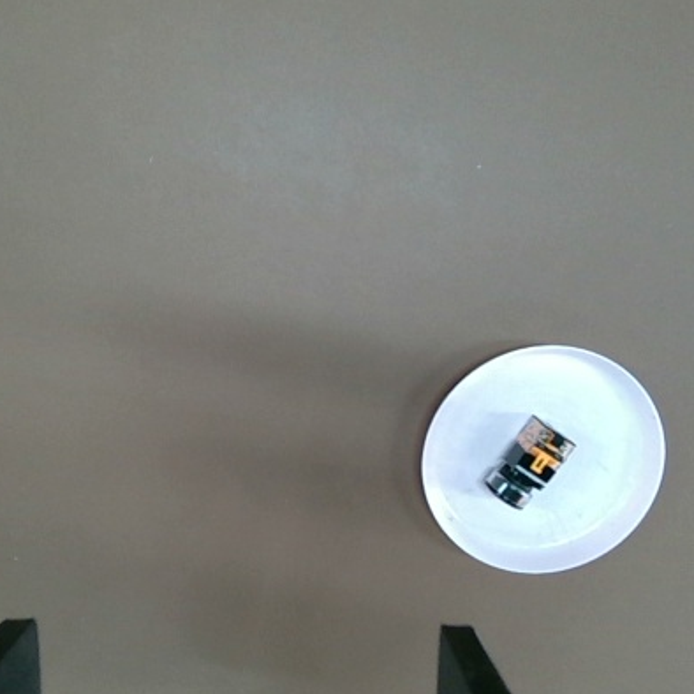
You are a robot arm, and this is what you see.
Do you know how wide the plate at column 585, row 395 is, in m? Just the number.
0.186

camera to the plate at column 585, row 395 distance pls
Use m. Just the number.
0.528

